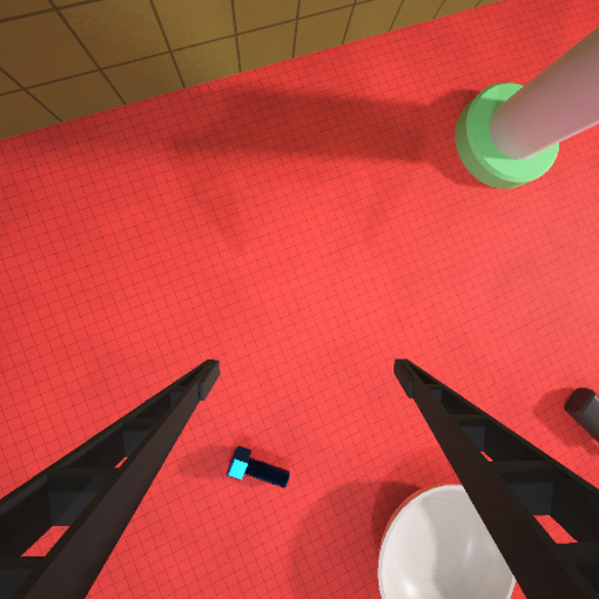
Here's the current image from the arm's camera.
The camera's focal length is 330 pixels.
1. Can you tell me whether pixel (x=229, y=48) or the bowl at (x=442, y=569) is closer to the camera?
Pixel (x=229, y=48).
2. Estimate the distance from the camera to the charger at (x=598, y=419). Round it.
Around 27cm.
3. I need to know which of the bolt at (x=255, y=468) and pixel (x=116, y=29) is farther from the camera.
The bolt at (x=255, y=468).
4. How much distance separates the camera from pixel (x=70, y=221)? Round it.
Around 25cm.
